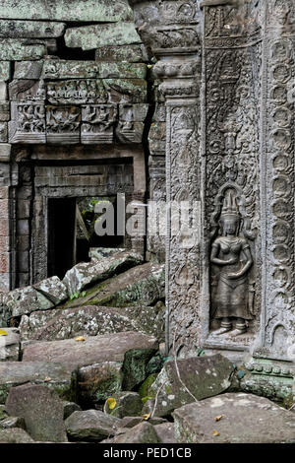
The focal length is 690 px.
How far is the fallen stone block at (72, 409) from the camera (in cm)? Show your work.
Endpoints: (65, 400), (65, 419)
Real span ≈ 11.1 cm
Span in pixels = 419 − 400 = 19 px
Distance from the camera = focal length × real span / span in pixels = 690 × 11.1 / 19 = 403.1 cm
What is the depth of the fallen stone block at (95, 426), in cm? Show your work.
Endpoints: (64, 422), (120, 422)
Real span ≈ 29.3 cm
Span in pixels = 120 − 64 = 56 px
Distance from the camera = focal length × real span / span in pixels = 690 × 29.3 / 56 = 361.0 cm
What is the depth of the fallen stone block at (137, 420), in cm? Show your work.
Endpoints: (120, 422), (167, 422)
Real span ≈ 25.2 cm
Span in pixels = 167 − 120 = 47 px
Distance from the camera = focal length × real span / span in pixels = 690 × 25.2 / 47 = 370.0 cm
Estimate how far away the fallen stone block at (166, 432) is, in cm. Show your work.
Endpoints: (154, 427), (174, 427)
Real span ≈ 10.6 cm
Span in pixels = 174 − 154 = 20 px
Distance from the camera = focal length × real span / span in pixels = 690 × 10.6 / 20 = 365.7 cm
